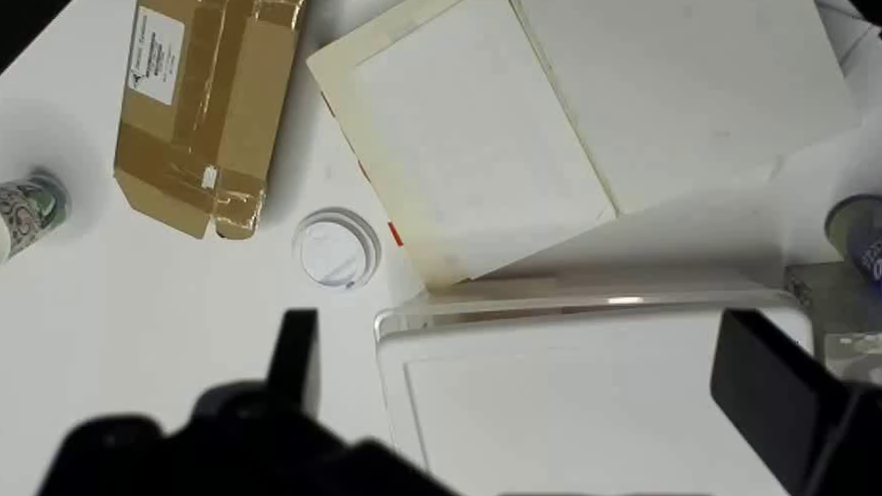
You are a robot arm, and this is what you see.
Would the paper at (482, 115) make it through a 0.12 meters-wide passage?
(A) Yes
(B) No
B
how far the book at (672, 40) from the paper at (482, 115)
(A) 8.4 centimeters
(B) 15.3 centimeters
B
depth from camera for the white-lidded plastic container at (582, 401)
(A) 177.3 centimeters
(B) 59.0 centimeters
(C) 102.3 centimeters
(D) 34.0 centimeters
B
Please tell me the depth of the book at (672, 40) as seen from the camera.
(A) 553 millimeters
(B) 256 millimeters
A
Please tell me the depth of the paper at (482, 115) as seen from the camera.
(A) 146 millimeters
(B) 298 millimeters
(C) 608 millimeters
C
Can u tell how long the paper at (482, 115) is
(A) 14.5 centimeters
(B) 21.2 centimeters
B
